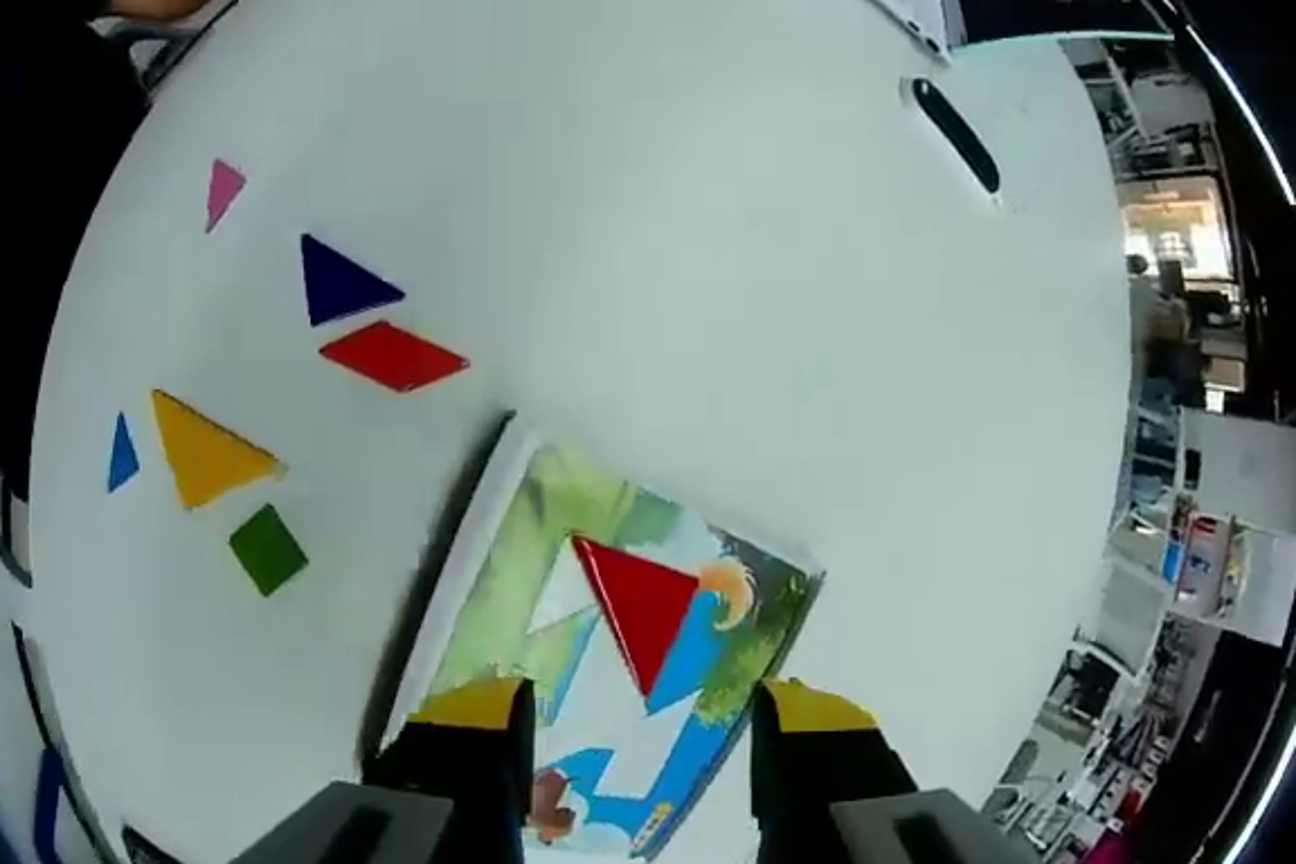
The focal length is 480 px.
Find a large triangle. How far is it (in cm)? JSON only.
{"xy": [642, 595], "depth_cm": 19.5}
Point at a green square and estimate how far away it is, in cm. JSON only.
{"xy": [262, 541], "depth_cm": 15.6}
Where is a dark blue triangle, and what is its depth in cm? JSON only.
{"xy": [343, 291], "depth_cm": 15.7}
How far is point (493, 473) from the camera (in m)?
0.168
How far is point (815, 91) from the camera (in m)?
0.215
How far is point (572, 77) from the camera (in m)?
0.171
